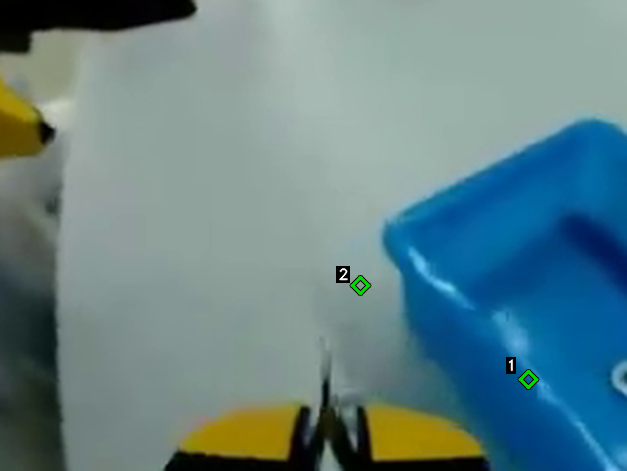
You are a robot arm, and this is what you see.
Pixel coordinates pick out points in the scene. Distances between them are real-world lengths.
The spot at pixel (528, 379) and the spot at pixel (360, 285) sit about eleven centimetres from each other.
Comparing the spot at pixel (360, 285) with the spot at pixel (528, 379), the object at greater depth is the spot at pixel (360, 285).
